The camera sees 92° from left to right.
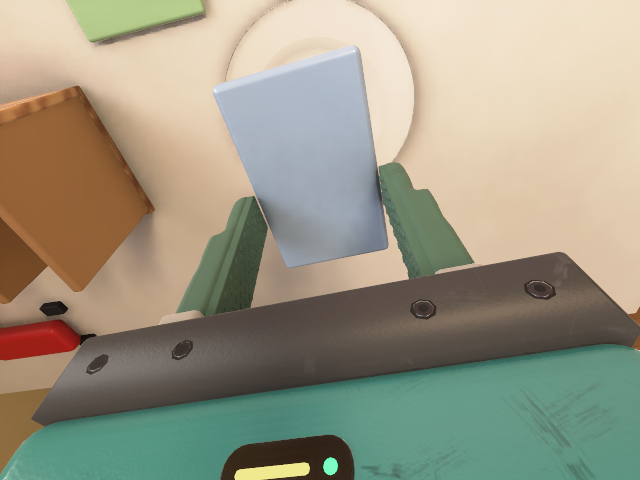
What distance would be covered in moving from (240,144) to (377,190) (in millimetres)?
66

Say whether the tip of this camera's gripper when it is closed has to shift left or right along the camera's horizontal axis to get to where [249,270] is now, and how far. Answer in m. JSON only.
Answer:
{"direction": "left", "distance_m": 0.028}

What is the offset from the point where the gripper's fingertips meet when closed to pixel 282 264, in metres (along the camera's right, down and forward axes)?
(-0.048, 0.052, 0.246)

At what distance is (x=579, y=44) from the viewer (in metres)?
0.256

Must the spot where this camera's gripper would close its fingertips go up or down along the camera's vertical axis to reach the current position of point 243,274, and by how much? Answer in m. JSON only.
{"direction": "down", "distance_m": 0.034}

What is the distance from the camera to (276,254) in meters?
0.388

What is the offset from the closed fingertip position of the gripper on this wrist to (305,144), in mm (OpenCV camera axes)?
(-6, -21, -17)

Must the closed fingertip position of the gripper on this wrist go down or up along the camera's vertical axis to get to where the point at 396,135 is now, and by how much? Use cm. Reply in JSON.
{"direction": "up", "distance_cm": 7.8}

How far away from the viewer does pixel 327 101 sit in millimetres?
124

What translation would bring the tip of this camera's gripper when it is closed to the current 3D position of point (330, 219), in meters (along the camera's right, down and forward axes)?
(0.006, 0.010, 0.006)

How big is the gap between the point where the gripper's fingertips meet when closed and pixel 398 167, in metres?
0.040

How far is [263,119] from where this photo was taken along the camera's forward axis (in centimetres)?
12.8

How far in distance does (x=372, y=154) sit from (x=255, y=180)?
0.055 metres

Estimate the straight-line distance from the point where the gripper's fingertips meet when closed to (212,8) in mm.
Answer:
199

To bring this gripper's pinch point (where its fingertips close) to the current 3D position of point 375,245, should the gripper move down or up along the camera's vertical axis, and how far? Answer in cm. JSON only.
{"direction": "down", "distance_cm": 2.3}

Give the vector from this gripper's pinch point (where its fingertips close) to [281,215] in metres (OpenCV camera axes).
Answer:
(-0.019, 0.008, 0.004)

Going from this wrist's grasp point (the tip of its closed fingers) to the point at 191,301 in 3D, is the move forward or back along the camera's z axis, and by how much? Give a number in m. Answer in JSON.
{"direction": "back", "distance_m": 0.054}

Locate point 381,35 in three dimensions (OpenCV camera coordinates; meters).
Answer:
(0.049, -0.161, 0.244)

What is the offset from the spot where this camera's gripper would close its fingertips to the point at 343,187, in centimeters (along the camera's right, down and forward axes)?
(1.1, -0.5, -0.5)

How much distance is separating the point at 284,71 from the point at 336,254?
93 mm
